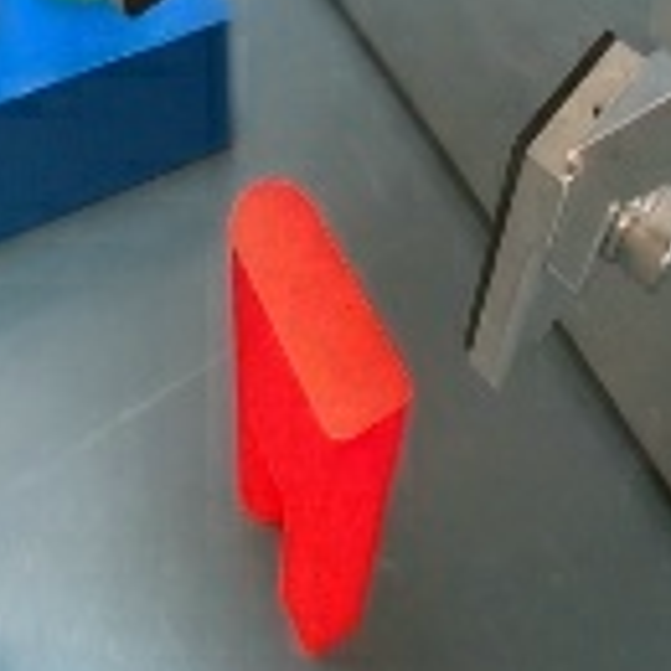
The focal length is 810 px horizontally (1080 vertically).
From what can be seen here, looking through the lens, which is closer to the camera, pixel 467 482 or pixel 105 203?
pixel 467 482

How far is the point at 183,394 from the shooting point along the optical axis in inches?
10.77

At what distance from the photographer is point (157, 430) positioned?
267 mm

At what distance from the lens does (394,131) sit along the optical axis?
334 mm

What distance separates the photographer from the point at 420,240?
310mm

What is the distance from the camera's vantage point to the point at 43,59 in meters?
0.27

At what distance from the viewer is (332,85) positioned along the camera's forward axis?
0.34m

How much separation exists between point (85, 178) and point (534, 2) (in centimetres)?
17.4

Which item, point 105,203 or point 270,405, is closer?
point 270,405

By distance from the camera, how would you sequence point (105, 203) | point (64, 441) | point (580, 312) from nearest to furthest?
point (64, 441) < point (580, 312) < point (105, 203)

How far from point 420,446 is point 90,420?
11.1cm

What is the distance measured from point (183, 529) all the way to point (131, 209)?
0.335ft

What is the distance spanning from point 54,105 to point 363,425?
0.542ft

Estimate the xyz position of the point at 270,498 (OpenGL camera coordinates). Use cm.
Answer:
(-2.0, -3.7, -24.9)

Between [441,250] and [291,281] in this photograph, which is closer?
[291,281]

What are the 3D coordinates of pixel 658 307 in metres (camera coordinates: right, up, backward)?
(0.104, 0.007, -0.270)

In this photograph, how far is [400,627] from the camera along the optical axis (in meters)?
0.25

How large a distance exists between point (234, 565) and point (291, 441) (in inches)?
3.21

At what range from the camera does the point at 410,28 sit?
0.33m

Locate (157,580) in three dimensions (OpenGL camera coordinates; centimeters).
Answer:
(-5.5, -5.6, -24.6)

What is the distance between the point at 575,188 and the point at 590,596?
0.561ft

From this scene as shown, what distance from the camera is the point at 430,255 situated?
30.7 centimetres

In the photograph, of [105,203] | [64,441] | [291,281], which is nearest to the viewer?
[291,281]
